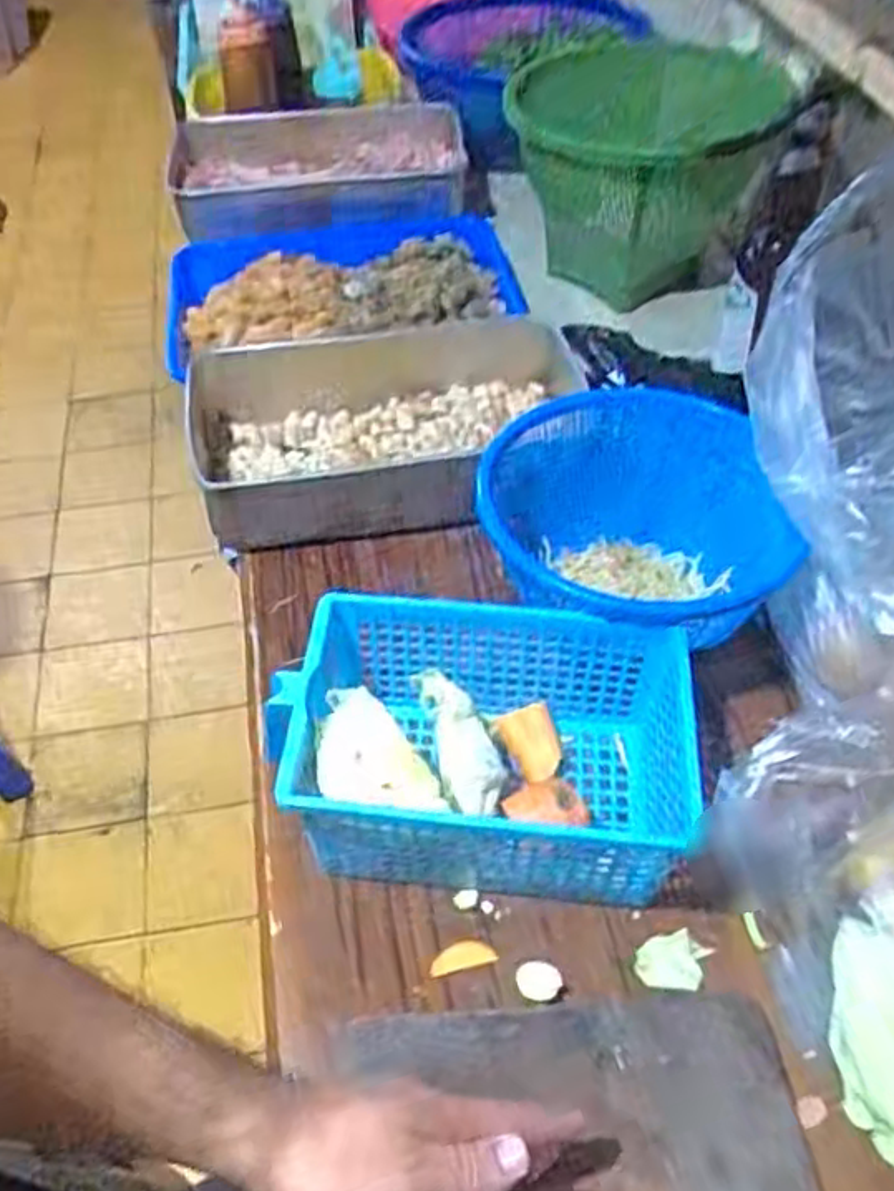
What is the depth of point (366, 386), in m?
0.796
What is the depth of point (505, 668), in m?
0.567
